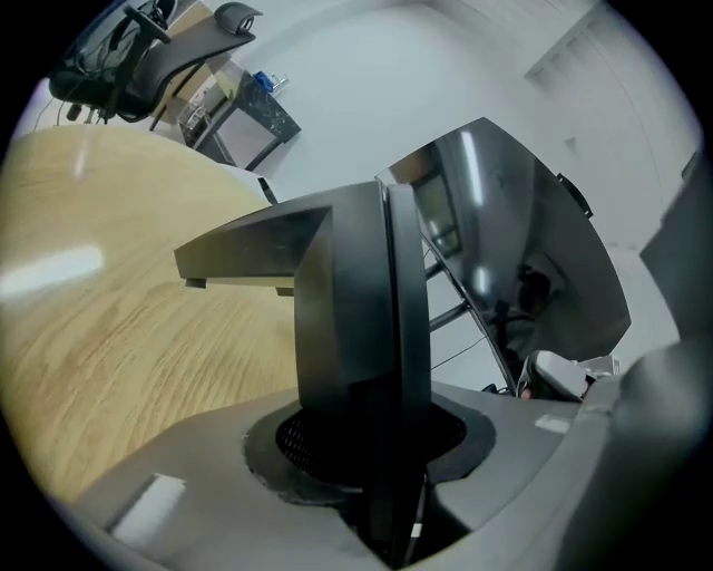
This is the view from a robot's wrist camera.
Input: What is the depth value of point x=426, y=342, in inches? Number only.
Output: 2.5
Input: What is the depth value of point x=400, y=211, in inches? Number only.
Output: 2.6
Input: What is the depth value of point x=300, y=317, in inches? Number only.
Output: 2.6
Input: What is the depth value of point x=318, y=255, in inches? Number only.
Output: 2.7
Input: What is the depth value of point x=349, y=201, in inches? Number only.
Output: 2.6
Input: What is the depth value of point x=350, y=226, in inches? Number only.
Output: 2.6
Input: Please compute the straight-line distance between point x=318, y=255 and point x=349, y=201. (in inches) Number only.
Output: 1.1
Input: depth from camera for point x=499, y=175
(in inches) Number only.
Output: 18.1
